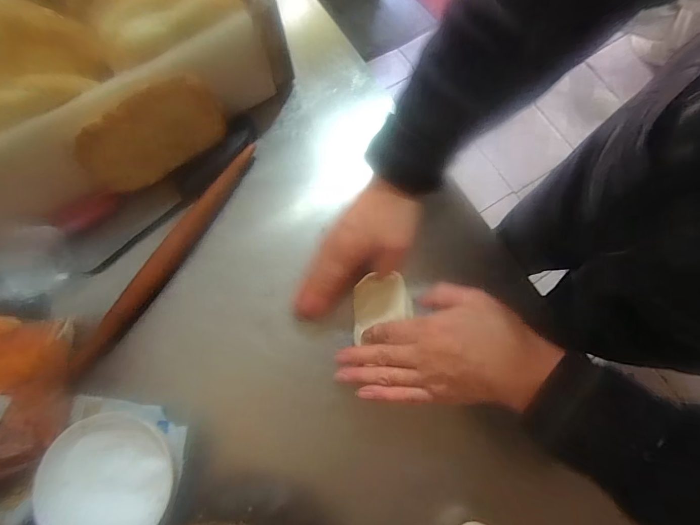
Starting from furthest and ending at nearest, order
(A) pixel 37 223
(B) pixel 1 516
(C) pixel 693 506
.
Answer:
(A) pixel 37 223, (B) pixel 1 516, (C) pixel 693 506

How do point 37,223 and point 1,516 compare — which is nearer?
point 1,516

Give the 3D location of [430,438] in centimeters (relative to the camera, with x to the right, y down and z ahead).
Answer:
(9.8, 21.5, 44.3)

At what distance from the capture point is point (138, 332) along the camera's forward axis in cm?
41.4

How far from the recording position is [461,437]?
1.465 ft

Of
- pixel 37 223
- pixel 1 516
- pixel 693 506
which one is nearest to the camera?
pixel 693 506

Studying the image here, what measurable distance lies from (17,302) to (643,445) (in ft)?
1.96

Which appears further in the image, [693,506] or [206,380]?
[206,380]

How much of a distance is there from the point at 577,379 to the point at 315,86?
0.45 m

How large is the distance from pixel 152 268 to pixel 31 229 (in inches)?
5.15

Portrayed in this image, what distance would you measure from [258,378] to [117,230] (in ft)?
0.79

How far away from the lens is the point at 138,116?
0.36 metres

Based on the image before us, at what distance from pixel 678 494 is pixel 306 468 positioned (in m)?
0.33

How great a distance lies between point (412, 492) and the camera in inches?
15.99

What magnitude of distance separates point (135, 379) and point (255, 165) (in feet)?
0.92

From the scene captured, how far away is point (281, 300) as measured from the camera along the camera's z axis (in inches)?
18.56

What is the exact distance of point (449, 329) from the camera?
307mm

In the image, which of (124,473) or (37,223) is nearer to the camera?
(124,473)

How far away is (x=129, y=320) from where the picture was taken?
0.41m

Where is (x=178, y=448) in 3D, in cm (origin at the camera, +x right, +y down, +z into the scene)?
(-17.7, 19.1, 37.3)

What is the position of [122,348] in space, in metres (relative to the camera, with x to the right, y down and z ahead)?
(-0.253, 0.096, 0.404)

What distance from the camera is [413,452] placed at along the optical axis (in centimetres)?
43.2

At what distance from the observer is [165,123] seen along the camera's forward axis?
0.38 m
